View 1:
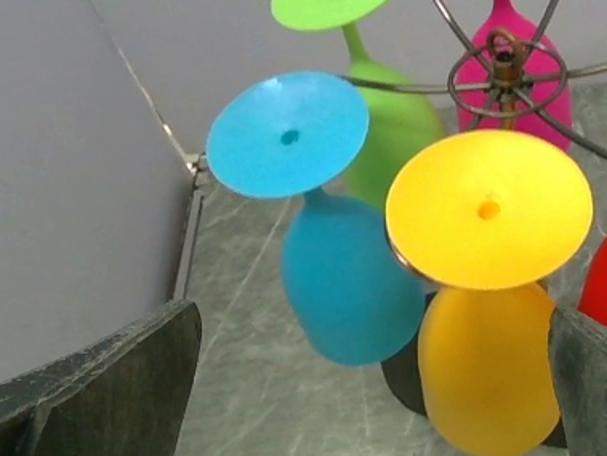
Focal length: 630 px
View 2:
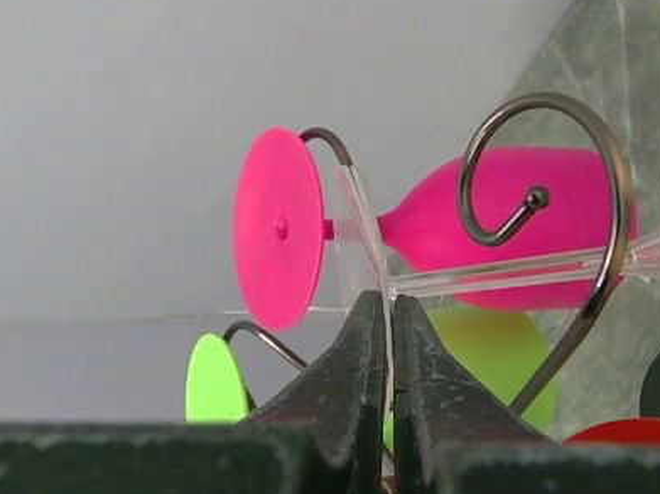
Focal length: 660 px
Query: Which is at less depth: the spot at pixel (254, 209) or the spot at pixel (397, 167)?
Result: spot at pixel (254, 209)
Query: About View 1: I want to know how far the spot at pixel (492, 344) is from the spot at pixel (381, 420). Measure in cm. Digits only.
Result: 28.6
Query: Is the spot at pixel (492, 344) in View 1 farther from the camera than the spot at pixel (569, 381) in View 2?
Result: No
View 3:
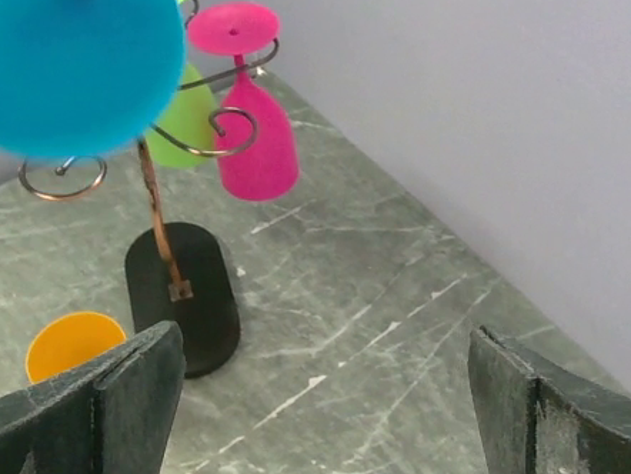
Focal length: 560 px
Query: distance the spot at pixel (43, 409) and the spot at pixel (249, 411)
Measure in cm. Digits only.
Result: 55.6
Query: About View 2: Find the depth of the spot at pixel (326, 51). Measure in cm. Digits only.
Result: 50.3
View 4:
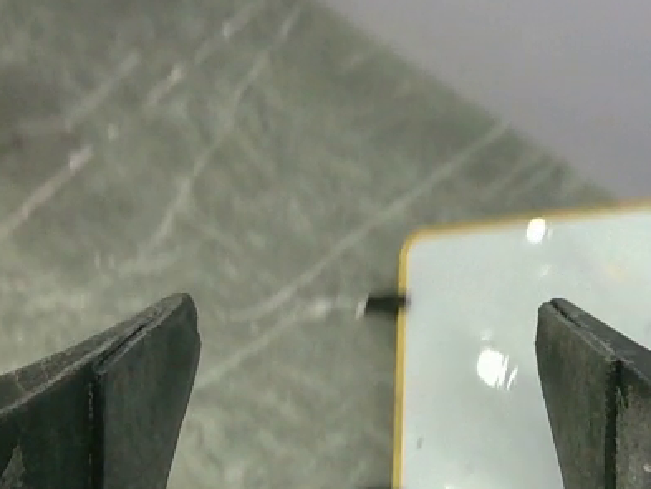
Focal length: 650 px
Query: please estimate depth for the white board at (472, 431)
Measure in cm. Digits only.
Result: 44.7
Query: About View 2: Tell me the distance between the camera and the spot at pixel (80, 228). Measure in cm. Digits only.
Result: 55.3
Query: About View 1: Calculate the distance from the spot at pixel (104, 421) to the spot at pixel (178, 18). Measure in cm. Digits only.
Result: 63.1
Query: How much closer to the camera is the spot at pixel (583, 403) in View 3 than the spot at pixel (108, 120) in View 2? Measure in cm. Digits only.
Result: 40.0
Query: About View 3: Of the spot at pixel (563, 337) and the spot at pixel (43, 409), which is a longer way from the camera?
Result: spot at pixel (563, 337)
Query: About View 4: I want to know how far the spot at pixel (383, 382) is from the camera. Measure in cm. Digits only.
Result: 51.1
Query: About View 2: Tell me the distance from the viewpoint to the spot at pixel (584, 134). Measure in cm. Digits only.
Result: 52.3
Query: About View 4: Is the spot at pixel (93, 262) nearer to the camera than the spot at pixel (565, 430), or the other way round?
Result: spot at pixel (565, 430)
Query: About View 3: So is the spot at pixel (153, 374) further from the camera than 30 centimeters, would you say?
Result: No
